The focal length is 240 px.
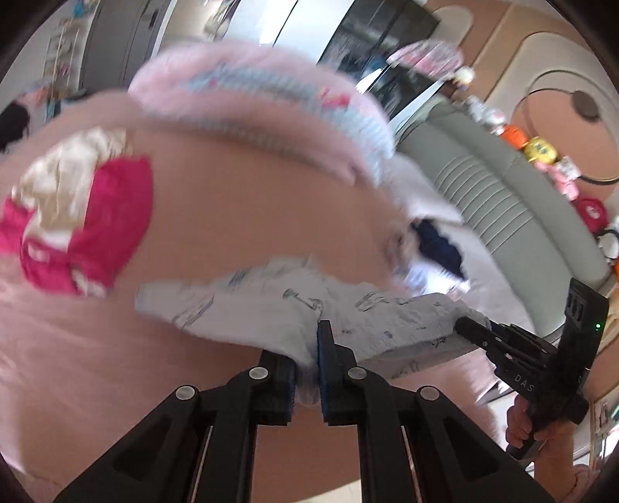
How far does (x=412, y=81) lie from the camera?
5.336 ft

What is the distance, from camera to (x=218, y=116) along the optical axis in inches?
22.72

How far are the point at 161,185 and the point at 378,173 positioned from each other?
0.703m

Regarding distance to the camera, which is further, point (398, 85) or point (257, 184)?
point (398, 85)

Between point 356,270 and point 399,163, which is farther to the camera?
point 399,163

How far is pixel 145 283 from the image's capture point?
0.917ft

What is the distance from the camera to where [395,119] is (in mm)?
1934

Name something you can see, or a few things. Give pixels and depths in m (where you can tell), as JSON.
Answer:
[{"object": "pink bed", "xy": [232, 217], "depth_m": 0.447}, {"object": "pale blue printed garment", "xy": [271, 310]}]

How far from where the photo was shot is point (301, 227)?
51.5 centimetres

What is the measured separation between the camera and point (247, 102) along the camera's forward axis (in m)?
0.558

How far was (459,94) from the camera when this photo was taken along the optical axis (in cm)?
105.5

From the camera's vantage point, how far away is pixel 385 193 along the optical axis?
0.898m

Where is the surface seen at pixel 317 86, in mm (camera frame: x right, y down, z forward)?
(30, -545, 585)

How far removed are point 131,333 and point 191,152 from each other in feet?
1.661

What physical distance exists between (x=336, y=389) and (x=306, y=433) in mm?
249

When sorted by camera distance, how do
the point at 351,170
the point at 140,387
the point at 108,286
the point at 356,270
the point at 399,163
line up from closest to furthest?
the point at 140,387, the point at 108,286, the point at 356,270, the point at 351,170, the point at 399,163

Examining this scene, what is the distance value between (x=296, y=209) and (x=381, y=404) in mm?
526

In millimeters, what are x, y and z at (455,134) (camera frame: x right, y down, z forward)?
(855, -745, 1027)
